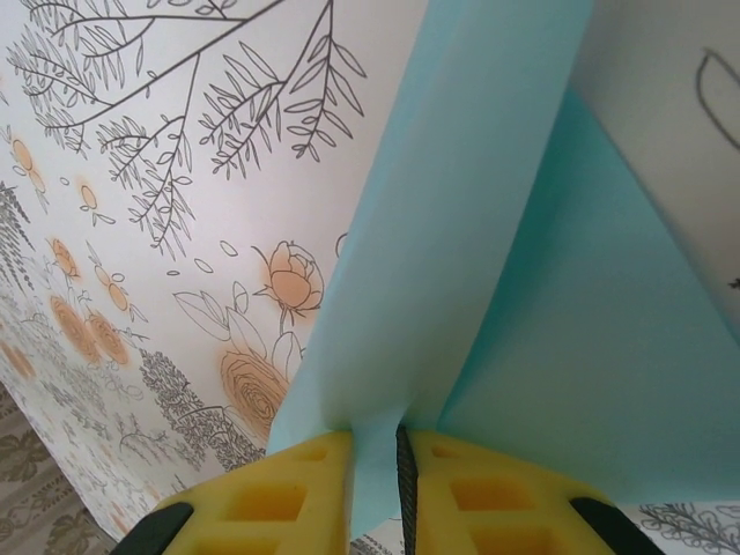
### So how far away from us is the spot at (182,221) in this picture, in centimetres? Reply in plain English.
Its depth is about 12 cm.

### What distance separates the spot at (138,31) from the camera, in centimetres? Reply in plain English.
The spot at (138,31) sits about 10 cm away.

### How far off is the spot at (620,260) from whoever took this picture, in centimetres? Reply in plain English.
Somewhere near 6 cm.

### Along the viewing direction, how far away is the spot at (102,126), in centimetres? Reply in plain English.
Roughly 12 cm.

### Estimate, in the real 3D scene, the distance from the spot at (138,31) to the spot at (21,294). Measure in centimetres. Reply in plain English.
Roughly 23 cm.

